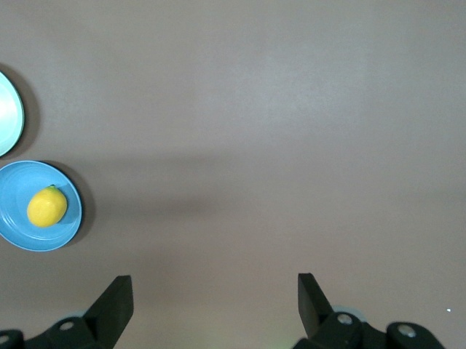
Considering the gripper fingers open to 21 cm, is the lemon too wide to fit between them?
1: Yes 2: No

2

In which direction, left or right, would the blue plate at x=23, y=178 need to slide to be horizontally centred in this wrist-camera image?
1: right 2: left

1

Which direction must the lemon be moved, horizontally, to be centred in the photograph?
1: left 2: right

2

